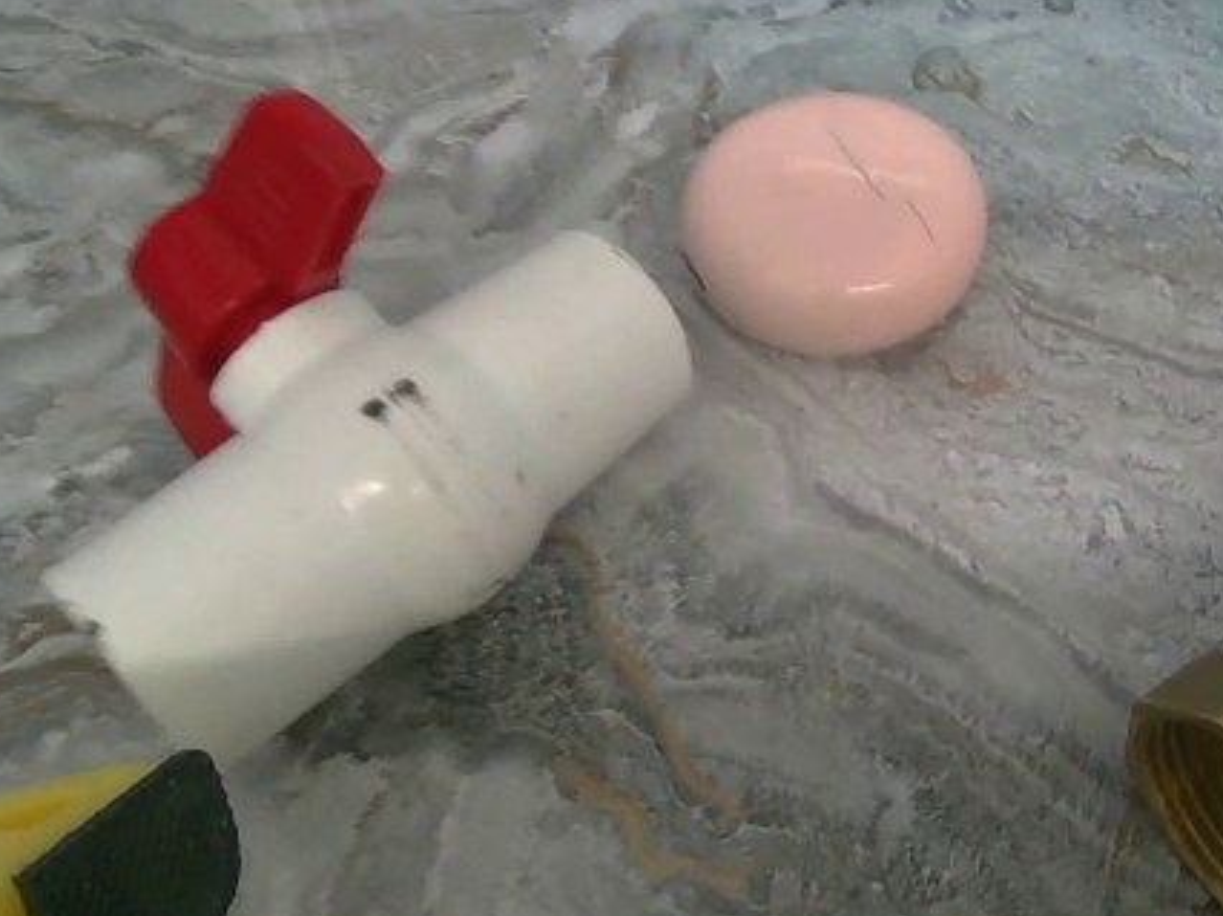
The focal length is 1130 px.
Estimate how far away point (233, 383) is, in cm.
13.8
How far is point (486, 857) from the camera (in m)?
0.140
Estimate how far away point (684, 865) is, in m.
0.139
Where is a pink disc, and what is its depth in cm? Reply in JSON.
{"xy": [833, 208], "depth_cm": 17.5}
